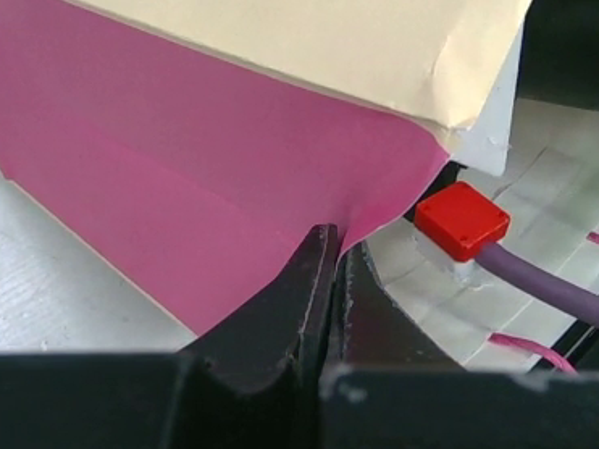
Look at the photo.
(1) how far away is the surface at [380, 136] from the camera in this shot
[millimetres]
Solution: About 114 millimetres from the camera.
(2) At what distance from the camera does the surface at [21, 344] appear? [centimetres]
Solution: About 31.4 centimetres from the camera.
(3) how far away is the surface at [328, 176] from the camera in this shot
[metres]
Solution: That's 0.131 metres.
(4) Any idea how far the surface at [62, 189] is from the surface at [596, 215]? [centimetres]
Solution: Best guess: 20.2 centimetres.
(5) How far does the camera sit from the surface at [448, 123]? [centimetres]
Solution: About 10.1 centimetres from the camera.
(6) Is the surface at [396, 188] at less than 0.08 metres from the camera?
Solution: No.
